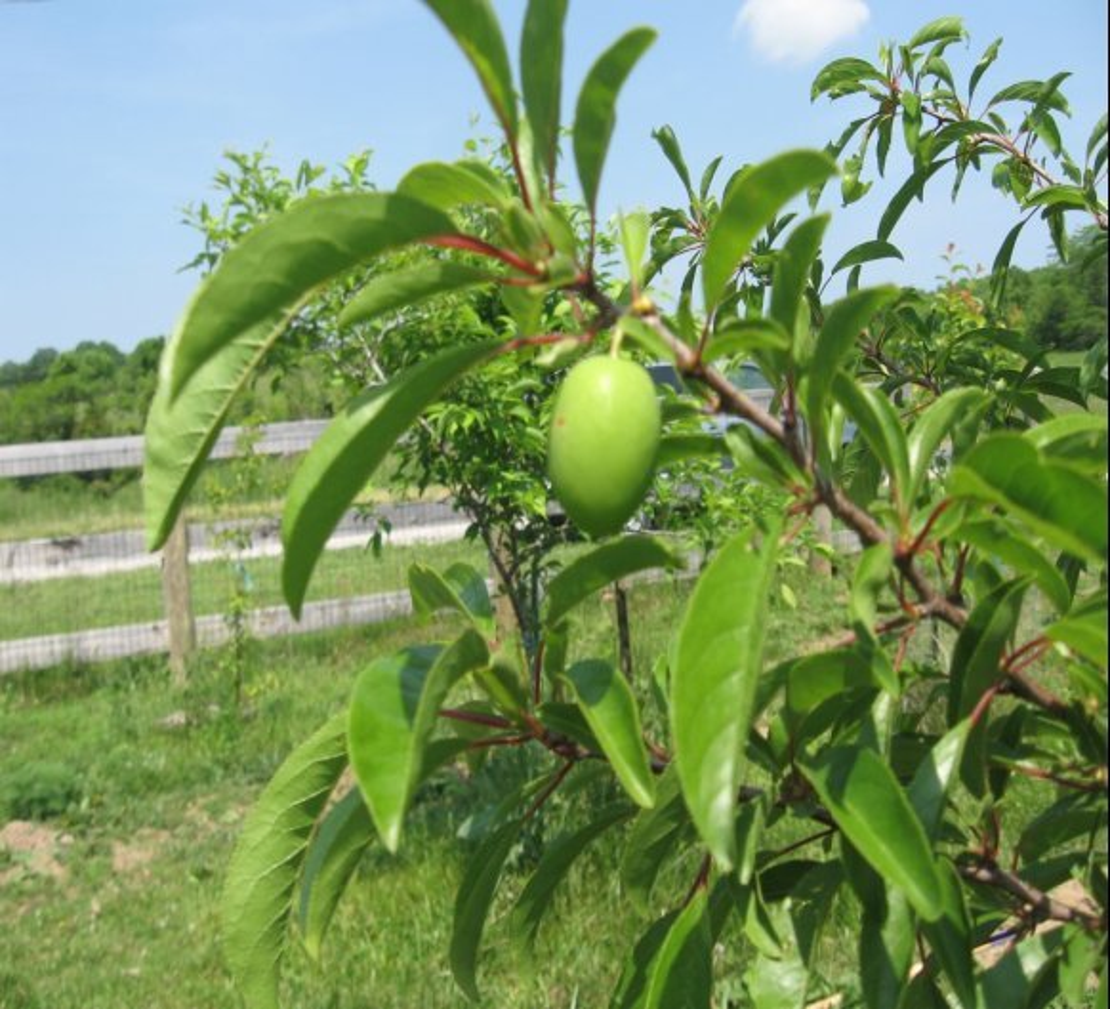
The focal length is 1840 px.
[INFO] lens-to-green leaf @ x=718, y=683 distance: 0.412 m
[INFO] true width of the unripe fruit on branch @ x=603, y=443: 0.026 m
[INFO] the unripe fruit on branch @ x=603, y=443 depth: 0.444 m
